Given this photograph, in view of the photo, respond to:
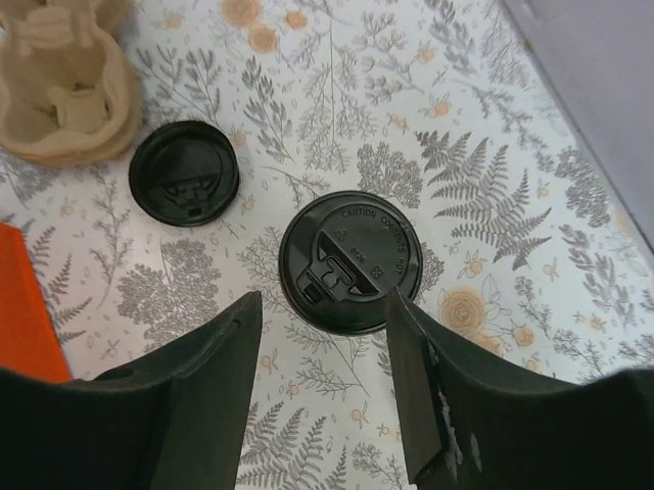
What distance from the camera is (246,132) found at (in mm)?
372

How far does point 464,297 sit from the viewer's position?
0.357 meters

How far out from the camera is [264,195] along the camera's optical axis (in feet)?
1.192

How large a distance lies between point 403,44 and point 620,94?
0.663 ft

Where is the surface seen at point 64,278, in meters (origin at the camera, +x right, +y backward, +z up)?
(-0.227, -0.343, -0.025)

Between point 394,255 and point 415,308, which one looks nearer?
point 415,308

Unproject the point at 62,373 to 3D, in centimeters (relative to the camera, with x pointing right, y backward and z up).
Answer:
(-21.6, -32.4, -10.1)

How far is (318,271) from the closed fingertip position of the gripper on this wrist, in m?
0.087

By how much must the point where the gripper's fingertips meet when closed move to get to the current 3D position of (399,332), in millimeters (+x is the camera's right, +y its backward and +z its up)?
(23, 27, -6)

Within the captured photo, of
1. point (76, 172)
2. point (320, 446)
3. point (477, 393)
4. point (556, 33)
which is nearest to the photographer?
point (477, 393)

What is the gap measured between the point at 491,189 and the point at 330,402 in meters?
0.242

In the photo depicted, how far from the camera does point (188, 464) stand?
7.3 cm

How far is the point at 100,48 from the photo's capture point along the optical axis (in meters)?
0.320

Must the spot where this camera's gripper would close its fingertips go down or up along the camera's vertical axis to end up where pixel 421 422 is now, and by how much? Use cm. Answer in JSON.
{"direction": "down", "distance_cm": 2.1}

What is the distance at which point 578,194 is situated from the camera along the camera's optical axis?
0.378 meters

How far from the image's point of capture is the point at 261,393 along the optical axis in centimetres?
33.6

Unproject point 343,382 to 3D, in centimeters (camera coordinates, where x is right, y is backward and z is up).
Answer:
(1.4, -34.0, -11.3)

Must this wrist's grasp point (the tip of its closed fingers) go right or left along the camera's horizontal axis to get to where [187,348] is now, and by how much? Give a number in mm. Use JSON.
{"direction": "left", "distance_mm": 30}

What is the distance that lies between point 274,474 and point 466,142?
0.341m

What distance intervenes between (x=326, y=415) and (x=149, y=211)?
226mm

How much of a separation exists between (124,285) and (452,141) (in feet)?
1.067

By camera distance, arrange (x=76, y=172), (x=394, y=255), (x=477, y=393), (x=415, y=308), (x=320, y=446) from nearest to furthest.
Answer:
(x=477, y=393)
(x=415, y=308)
(x=394, y=255)
(x=320, y=446)
(x=76, y=172)

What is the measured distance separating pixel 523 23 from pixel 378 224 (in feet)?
1.046

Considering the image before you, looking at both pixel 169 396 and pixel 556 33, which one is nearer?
pixel 169 396

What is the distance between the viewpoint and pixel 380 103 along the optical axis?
383 millimetres

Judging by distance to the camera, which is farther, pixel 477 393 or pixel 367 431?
pixel 367 431

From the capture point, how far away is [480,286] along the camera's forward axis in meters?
0.359
